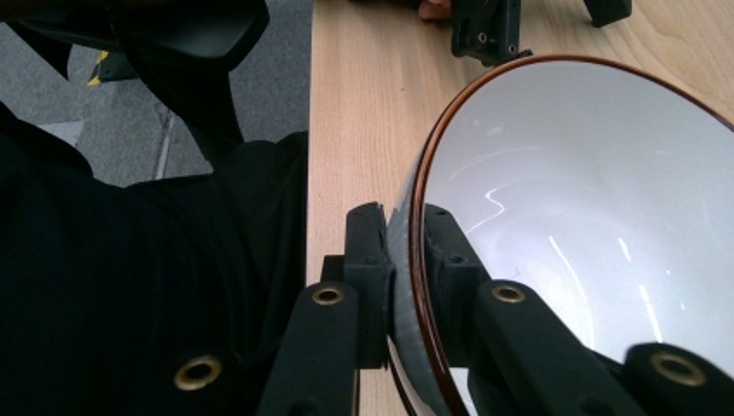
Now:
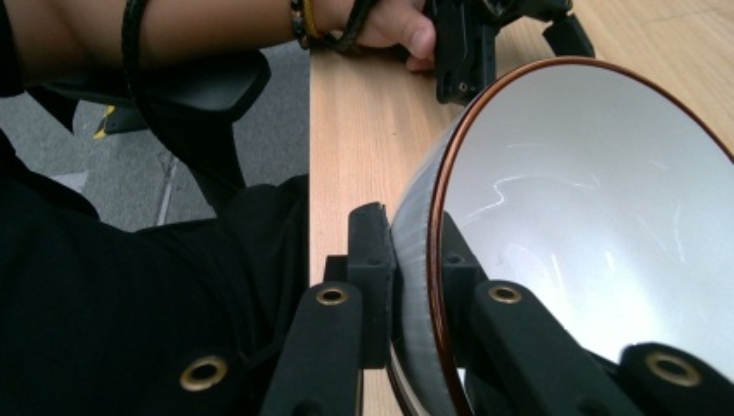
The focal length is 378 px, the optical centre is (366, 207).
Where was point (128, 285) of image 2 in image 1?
[116, 244]
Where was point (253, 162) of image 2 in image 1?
[253, 116]
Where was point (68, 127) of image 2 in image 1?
[62, 72]
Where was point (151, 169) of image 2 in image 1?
[148, 119]
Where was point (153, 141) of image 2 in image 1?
[147, 90]
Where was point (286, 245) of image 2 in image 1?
[284, 205]
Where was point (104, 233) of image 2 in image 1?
[90, 189]
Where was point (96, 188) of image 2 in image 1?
[92, 137]
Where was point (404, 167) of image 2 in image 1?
[411, 126]
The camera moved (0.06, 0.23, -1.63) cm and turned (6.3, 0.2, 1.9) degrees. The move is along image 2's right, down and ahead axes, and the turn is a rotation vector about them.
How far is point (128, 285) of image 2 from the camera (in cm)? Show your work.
Same point in image 1: (116, 244)
Lens distortion: small
Corrected for the turn = (116, 244) rotated by (-6.3, -0.2, -1.9) degrees = (112, 295)
Shift in x = 112 − 128 = -16 px
Pixels from centre = 112 − 366 = -254 px
Depth = (focal length × move right − pixels from centre × move ahead) / shift = (378 × 0.06 − (-254) × (-1.63)) / (-16) = (22.68 − 414.02) / (-16) = -391.34 / (-16) = 24.5 cm
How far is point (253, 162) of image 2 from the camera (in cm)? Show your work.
Same point in image 1: (253, 116)
Lens distortion: small
Corrected for the turn = (253, 116) rotated by (-6.3, -0.2, -1.9) degrees = (252, 163)
Shift in x = 252 − 253 = -1 px, too small to triangulate
Depth ≈ 119.1 cm
